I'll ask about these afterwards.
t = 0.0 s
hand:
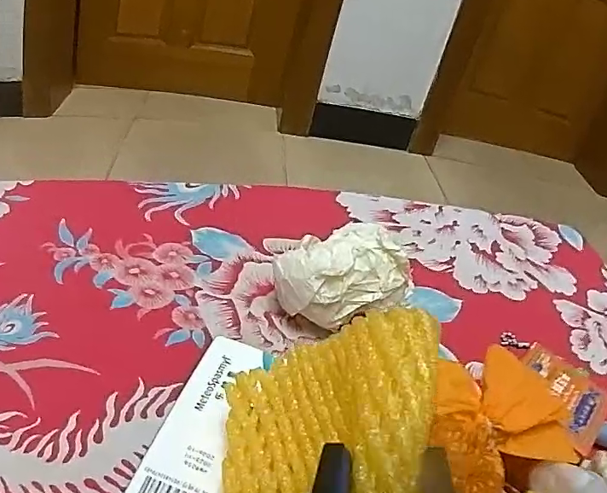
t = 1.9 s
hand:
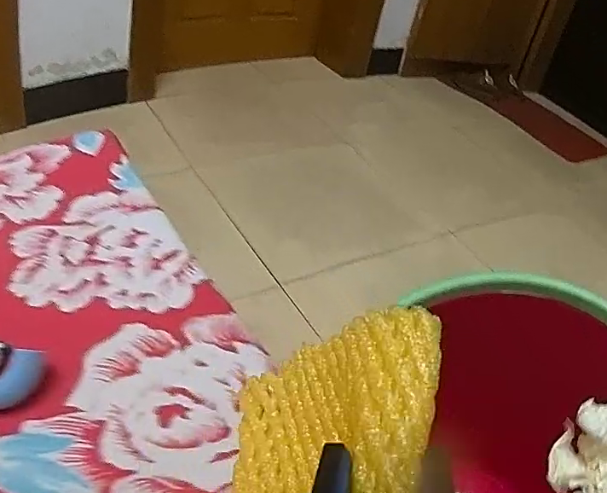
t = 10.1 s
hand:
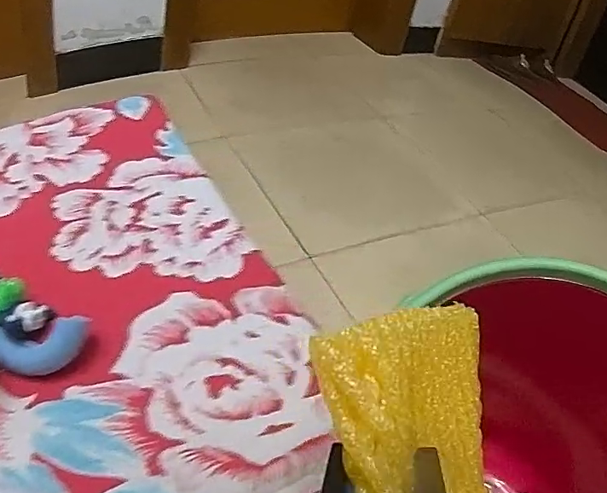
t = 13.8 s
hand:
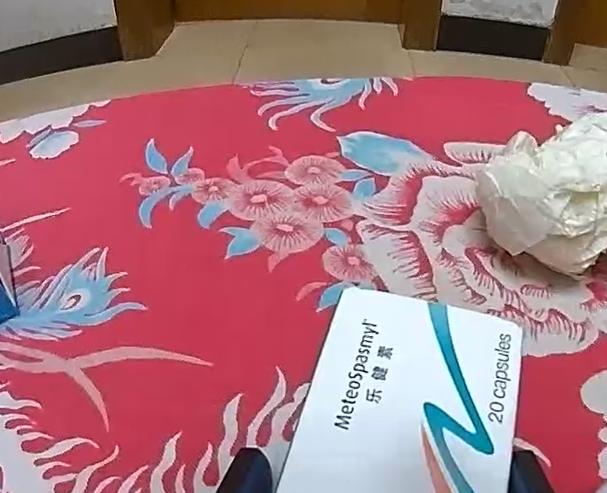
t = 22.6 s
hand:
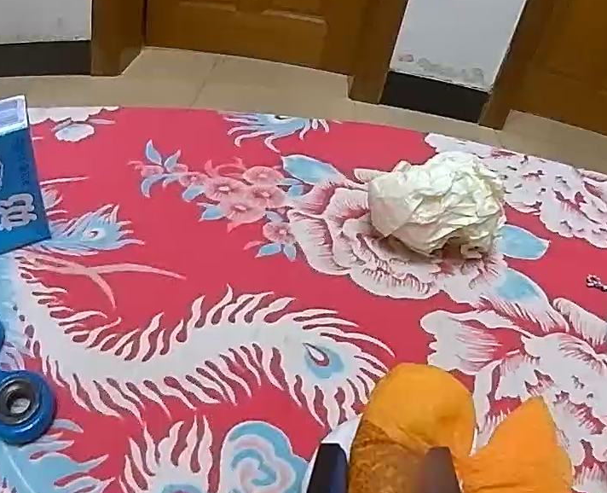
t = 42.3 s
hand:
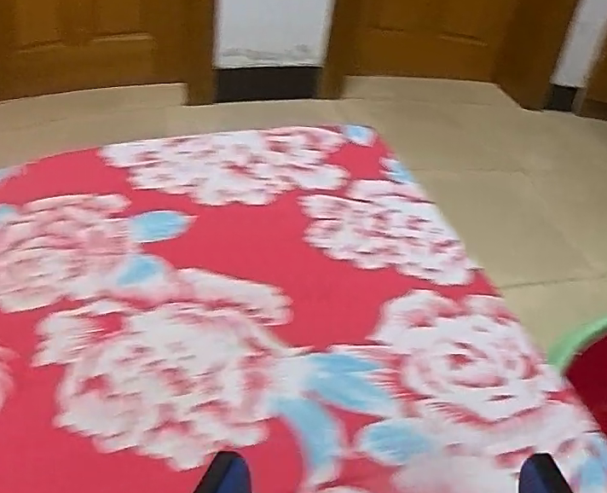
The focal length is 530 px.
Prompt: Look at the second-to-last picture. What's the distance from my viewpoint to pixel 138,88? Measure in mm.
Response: Pixel 138,88 sits about 1588 millimetres away.

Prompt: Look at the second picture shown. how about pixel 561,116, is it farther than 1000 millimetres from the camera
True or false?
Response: True.

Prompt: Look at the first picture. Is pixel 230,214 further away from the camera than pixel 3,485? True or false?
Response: True.

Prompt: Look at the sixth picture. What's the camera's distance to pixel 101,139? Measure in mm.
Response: Roughly 1523 millimetres.

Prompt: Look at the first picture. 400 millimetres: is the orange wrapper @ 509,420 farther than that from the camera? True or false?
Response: False.

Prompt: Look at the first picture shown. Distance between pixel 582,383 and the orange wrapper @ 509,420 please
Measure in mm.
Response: Close to 61 millimetres.

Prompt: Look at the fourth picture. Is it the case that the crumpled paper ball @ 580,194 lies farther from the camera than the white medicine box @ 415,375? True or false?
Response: True.

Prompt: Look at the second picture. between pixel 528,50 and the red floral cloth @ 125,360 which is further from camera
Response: The more distant is pixel 528,50.

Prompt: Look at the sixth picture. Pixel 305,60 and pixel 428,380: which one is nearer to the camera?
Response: Pixel 428,380.

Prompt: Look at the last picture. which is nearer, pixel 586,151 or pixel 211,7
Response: Pixel 211,7 sits closer.

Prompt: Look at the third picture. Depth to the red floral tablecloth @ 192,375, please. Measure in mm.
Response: Looks like 204 millimetres.

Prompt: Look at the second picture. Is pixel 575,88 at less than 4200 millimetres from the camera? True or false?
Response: True.

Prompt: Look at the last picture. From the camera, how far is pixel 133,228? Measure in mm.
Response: 323 millimetres or so.

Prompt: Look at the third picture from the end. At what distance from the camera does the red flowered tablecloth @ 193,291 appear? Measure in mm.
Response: That's 167 millimetres.

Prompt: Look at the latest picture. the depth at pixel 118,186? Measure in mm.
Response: About 359 millimetres from the camera.

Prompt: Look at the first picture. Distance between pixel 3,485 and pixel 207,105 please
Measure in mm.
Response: Close to 1747 millimetres.

